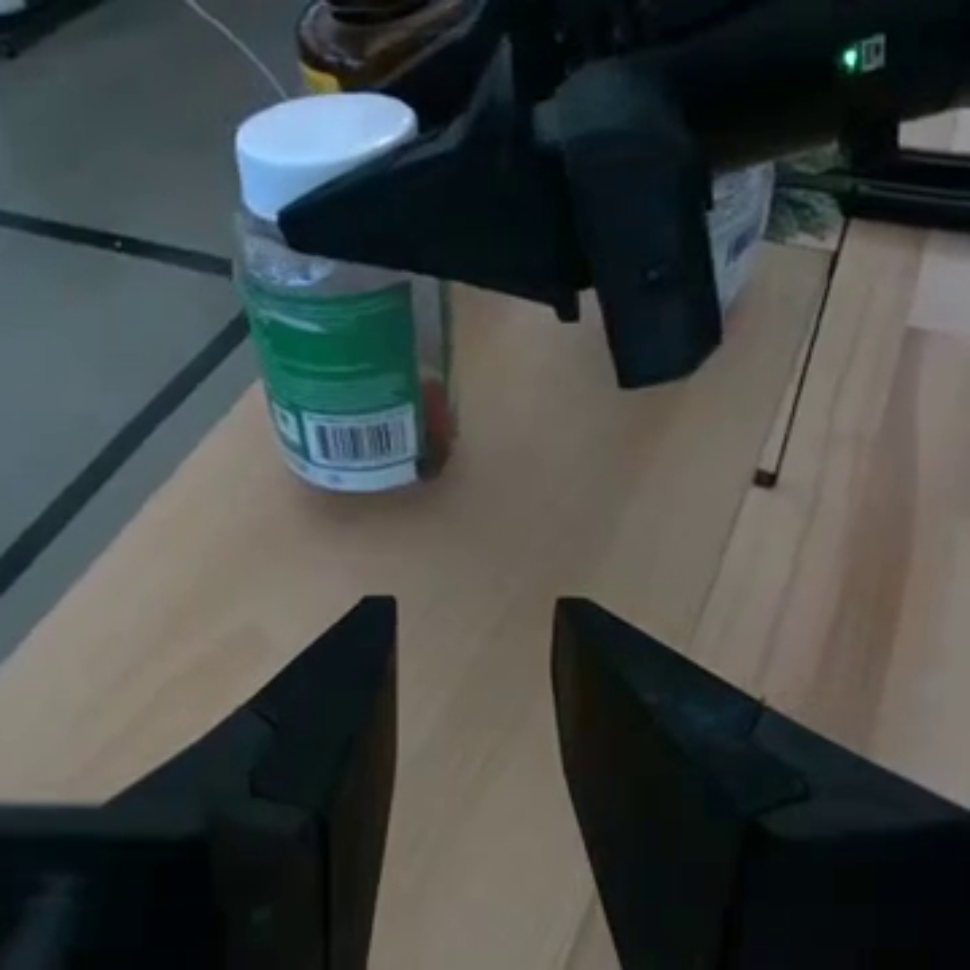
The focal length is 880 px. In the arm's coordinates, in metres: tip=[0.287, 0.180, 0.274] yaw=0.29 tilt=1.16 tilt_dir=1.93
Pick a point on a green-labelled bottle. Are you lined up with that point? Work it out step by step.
Green-labelled bottle: pixel (343, 297)
Going straight down, the gripper lands: below the picture
Offset right in the picture ≈ -0.034 m
Offset up in the picture ≈ 0.143 m
Picture right, in the arm's axes = (cos(yaw), sin(yaw)) = (cos(0.29), sin(0.29)) = (0.958, 0.286)
Picture up, in the arm's axes = (-sin(yaw), cos(yaw)) = (-0.286, 0.958)
Move = offset right * picture right + offset up * picture up = -0.034 * (0.958, 0.286) + 0.143 * (-0.286, 0.958) = (-0.073, 0.127) m
New position = tip + move = (0.287, 0.180) + (-0.073, 0.127) = (0.214, 0.307) m
Distance to move = sqrt((-0.073)^2 + 0.127^2) = 0.146 m
Lined up (within 0.02 m)? 0.146 >= 0.02, so no
